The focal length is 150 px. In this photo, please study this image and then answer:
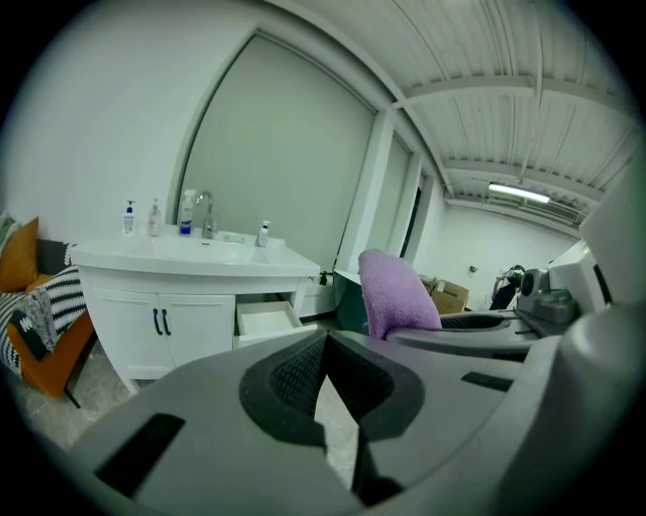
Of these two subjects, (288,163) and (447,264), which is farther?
(447,264)

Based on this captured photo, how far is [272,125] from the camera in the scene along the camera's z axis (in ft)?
2.969

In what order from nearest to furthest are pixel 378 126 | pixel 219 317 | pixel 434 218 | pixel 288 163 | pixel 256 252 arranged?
pixel 219 317 < pixel 256 252 < pixel 288 163 < pixel 378 126 < pixel 434 218

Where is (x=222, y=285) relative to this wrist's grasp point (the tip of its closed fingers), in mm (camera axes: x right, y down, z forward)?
(-389, 57, 394)

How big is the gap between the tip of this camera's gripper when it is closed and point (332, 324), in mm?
1628

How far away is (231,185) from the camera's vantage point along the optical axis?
35.98 inches

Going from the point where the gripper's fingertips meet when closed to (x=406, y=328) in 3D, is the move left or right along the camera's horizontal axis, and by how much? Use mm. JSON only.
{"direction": "right", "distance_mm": 51}

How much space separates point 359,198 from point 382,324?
5.492ft

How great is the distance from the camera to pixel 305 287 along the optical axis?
2.465 ft

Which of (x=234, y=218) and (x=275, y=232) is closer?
(x=234, y=218)

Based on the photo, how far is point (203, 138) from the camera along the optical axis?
68.2 centimetres

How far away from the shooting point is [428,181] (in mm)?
2540

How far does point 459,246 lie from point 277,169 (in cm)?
434.7

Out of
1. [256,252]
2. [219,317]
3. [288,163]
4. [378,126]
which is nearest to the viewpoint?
[219,317]

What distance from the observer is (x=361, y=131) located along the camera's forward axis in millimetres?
1390

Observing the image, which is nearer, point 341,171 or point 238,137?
point 238,137

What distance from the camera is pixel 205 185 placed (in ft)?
2.645

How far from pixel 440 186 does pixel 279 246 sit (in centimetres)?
375.3

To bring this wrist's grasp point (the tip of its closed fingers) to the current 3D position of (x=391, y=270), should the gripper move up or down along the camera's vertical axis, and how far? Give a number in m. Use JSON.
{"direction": "up", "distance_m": 0.041}

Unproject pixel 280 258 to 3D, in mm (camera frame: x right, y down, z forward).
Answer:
(-226, 12, 758)

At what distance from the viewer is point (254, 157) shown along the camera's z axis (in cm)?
93.5

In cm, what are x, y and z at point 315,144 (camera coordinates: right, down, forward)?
(-8.0, -98.3, 116.2)

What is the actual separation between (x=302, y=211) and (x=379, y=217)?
1.178 metres

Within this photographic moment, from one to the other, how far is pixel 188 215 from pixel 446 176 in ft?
13.119

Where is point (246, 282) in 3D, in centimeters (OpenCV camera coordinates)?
(-30.8, 10.5, 56.1)

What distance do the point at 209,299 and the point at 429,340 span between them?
0.656 metres

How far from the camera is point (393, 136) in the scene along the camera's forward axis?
5.540ft
